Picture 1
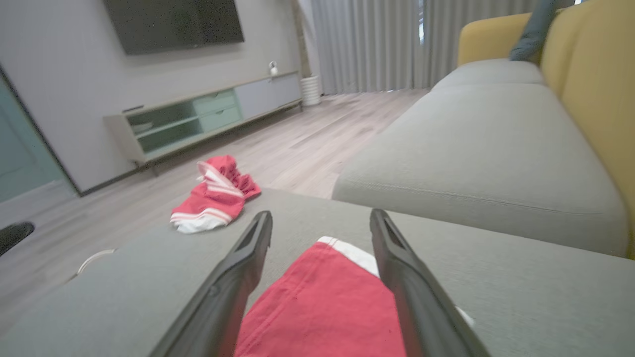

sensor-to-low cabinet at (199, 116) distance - 7 ft
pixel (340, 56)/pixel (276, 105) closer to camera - pixel (276, 105)
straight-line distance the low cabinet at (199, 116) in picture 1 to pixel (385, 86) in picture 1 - 9 ft
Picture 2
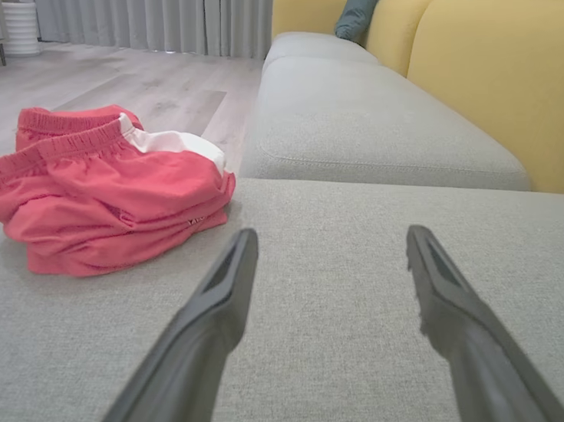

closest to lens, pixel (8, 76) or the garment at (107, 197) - the garment at (107, 197)
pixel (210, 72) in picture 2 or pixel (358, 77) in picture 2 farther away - pixel (210, 72) in picture 2
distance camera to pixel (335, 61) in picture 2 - 5 ft
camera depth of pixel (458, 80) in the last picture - 4 ft
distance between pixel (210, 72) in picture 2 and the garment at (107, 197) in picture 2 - 9 ft
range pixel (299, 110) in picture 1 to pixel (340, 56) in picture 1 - 4 ft
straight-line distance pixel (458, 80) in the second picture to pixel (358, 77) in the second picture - 1 ft
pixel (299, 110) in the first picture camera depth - 11 ft
